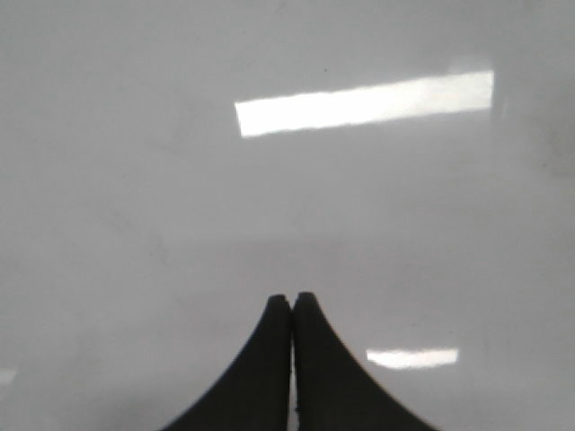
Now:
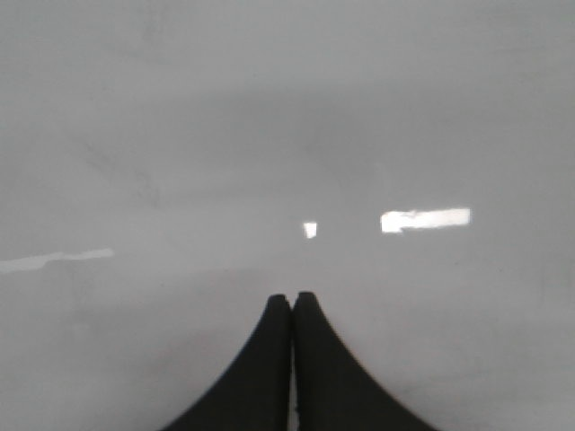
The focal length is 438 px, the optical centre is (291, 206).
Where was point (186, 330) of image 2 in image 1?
[173, 379]
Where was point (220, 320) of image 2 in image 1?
[206, 370]
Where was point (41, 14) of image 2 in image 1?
[96, 110]
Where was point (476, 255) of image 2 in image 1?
[433, 321]
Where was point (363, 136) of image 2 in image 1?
[340, 216]
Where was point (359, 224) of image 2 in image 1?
[335, 289]
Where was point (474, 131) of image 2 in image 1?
[428, 218]
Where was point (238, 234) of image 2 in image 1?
[230, 292]
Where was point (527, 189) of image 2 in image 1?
[473, 266]
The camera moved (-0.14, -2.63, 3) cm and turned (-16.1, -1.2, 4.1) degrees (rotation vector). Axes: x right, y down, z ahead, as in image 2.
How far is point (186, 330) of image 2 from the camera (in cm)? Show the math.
Match in image 1: (173, 379)
Lens distortion: small
Without the rotation = (173, 379) rotated by (16.1, 1.2, -4.1) degrees = (198, 254)
Parallax in y = 254 - 330 = -76 px
Pixels from centre = 254 - 206 = 48 px
Depth = (focal length × move down - pixels from centre × move ahead) / parallax = (438 × (-2.63) - 48 × 3) / (-76) = (-1151.94 - 144) / (-76) = -1295.94 / (-76) = 17.1 cm
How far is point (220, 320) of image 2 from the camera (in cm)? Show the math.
Match in image 1: (206, 370)
Lens distortion: small
Without the rotation = (206, 370) rotated by (16.1, 1.2, -4.1) degrees = (227, 245)
Parallax in y = 245 - 320 = -75 px
Pixels from centre = 245 - 206 = 39 px
Depth = (focal length × move down - pixels from centre × move ahead) / parallax = (438 × (-2.63) - 39 × 3) / (-75) = (-1151.94 - 117) / (-75) = -1268.94 / (-75) = 16.9 cm
